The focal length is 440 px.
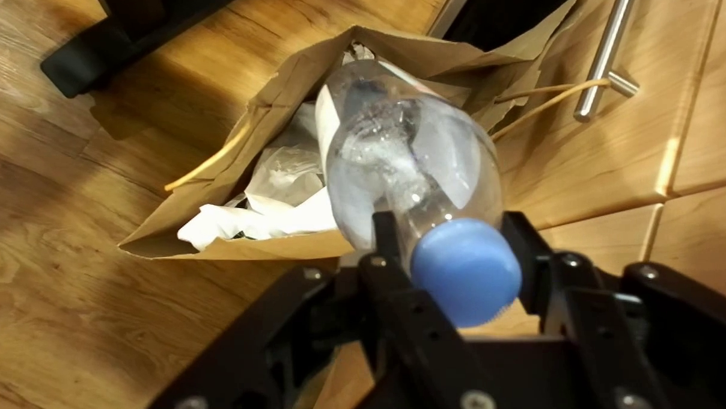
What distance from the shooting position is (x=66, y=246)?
77.3 cm

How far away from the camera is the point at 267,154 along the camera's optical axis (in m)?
0.494

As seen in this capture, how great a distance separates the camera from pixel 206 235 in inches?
15.95

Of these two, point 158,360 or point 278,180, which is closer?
point 278,180

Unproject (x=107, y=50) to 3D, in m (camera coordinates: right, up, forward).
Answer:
(-0.435, 0.262, 0.759)

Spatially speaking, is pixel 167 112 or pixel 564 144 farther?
pixel 167 112

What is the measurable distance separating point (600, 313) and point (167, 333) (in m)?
0.813

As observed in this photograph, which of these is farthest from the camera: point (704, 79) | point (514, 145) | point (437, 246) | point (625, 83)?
point (514, 145)

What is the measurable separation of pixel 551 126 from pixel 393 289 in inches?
12.15

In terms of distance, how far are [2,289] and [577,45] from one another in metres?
0.910

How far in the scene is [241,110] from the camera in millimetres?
882

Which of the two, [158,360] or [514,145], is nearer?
[514,145]

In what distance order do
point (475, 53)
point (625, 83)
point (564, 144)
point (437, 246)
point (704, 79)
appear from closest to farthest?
1. point (437, 246)
2. point (704, 79)
3. point (625, 83)
4. point (564, 144)
5. point (475, 53)

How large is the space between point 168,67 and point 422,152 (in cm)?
84.1

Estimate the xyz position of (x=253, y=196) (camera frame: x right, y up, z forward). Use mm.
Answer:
(-100, 7, 404)

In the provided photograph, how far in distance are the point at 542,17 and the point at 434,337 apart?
56.2cm

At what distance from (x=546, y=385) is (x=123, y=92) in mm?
936

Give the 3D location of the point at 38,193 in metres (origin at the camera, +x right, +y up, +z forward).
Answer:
(-0.566, 0.018, 0.781)

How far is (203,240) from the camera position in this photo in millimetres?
405

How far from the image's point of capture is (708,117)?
208 mm

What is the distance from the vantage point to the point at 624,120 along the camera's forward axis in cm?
27.0

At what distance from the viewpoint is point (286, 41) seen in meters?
0.931

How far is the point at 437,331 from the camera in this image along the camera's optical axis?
0.283ft
